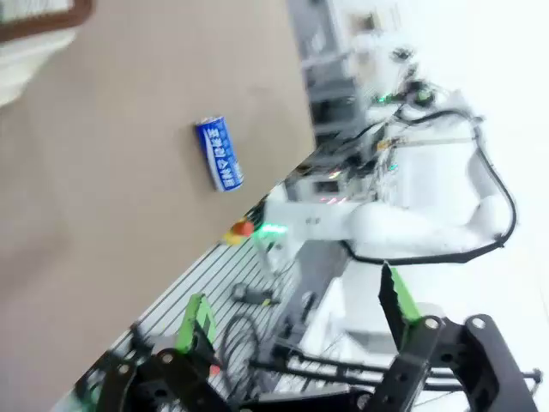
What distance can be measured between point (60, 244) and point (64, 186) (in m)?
0.070

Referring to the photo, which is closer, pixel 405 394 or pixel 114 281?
pixel 405 394

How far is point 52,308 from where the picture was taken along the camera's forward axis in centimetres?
29.5

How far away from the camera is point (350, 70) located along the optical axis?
350.9 cm

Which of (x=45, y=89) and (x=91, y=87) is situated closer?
(x=45, y=89)

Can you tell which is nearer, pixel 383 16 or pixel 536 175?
pixel 383 16

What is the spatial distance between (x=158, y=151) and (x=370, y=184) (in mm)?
2834

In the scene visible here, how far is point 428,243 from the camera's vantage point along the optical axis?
0.711 meters

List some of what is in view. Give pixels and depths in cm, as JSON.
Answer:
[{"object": "blue can", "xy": [220, 154], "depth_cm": 52.6}, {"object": "Shopping basket", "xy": [30, 51], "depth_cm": 14.6}]

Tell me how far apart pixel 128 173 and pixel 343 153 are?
2.288m

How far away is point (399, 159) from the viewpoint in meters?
2.638

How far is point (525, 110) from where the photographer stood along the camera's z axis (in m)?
2.828

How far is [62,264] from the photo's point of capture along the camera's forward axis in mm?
314

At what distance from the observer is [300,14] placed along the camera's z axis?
2.951m

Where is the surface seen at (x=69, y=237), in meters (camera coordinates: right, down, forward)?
(-0.255, 0.032, 0.326)

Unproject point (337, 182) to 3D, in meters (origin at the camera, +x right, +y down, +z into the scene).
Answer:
(0.606, -0.282, 3.012)

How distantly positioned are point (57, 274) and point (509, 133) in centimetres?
441.5

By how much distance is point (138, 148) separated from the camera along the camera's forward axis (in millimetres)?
421
